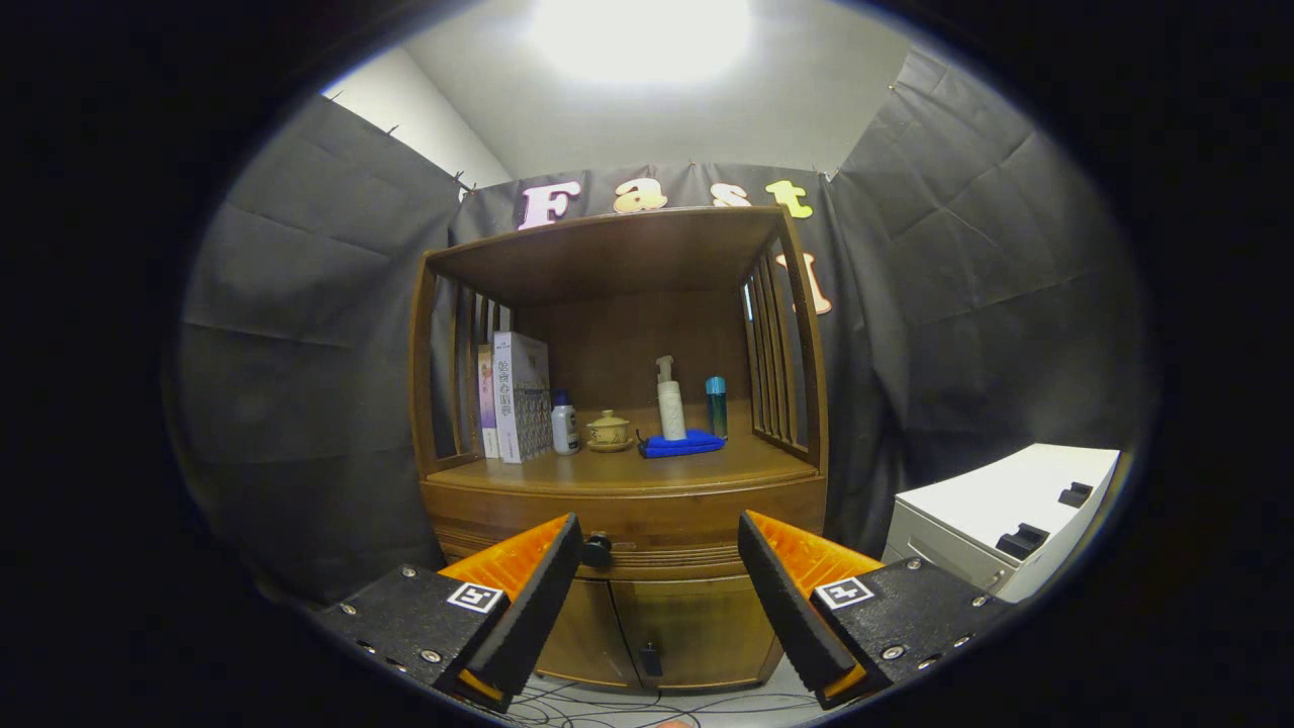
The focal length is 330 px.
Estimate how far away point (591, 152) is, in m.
2.262
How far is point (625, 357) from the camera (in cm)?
70.6
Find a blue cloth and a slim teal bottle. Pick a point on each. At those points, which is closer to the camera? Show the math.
Blue cloth: pixel (658, 448), depth ≈ 52.1 cm
Slim teal bottle: pixel (716, 390), depth ≈ 59.2 cm
Compare the depths: 52.1 < 59.2
Closer to the camera: blue cloth
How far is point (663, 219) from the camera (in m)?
0.384
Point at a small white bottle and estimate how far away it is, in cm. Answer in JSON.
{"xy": [563, 413], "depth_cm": 56.9}
